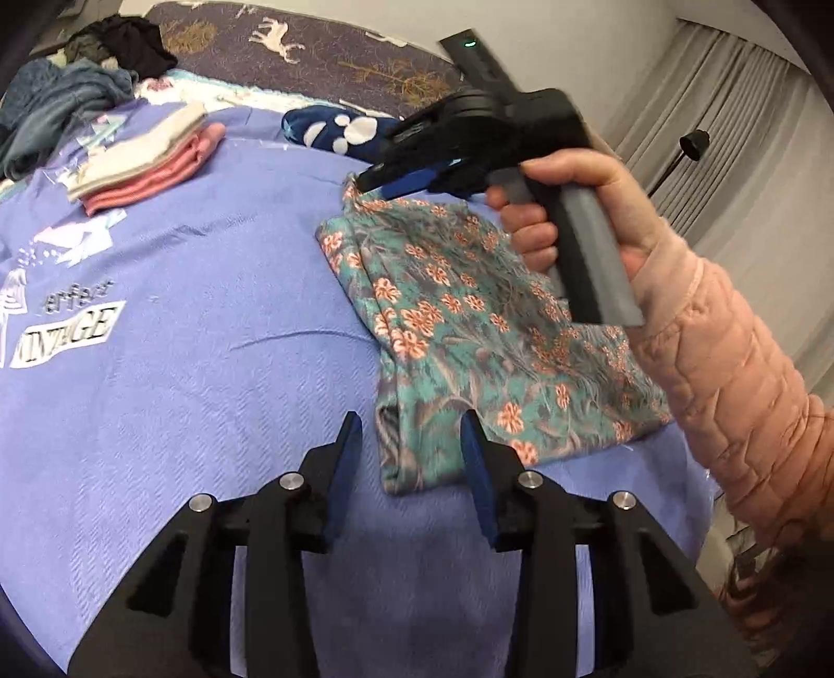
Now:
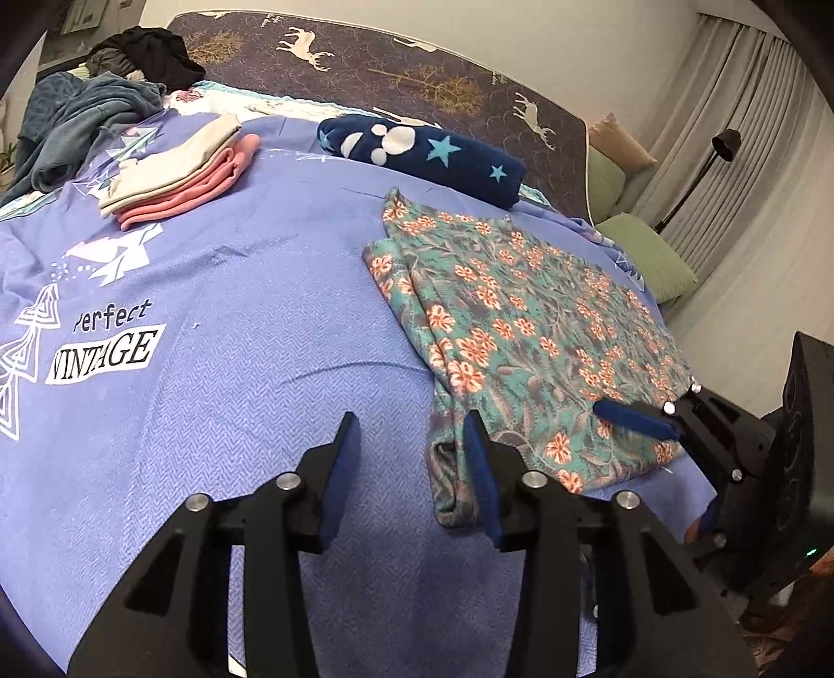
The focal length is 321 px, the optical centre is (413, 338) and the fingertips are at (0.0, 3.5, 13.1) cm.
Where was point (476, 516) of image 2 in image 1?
[422, 482]
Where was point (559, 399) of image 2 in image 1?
[508, 370]
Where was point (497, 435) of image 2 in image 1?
[443, 401]
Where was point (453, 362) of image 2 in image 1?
[396, 330]
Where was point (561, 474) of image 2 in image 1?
[513, 444]
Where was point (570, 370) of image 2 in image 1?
[522, 345]
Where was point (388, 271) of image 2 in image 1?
[338, 247]
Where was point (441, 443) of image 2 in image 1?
[385, 407]
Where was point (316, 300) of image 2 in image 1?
[269, 274]
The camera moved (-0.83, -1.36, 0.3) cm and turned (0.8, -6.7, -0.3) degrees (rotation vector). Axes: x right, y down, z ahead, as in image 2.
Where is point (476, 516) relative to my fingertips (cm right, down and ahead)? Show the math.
Match in image 1: (422, 482)
Lens distortion: too large to triangulate
Depth ≈ 11.3 cm
Right of the camera ≈ 2.5 cm
Down from the camera ≈ 7.1 cm
From the fingertips = (right, down, depth) − fingertips = (2.5, 7.1, 11.3) − (0.0, 3.5, 13.1) = (2.5, 3.6, -1.8) cm
Between the fingers? no
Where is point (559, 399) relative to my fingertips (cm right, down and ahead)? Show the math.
Match in image 1: (508, 370)
Lens distortion: too large to triangulate
Depth ≈ 16.4 cm
Right of the camera ≈ 8.1 cm
Down from the camera ≈ 3.4 cm
From the fingertips = (right, down, depth) − fingertips = (8.1, 3.4, 16.4) − (0.0, 3.5, 13.1) = (8.1, -0.1, 3.3) cm
Between the fingers? no
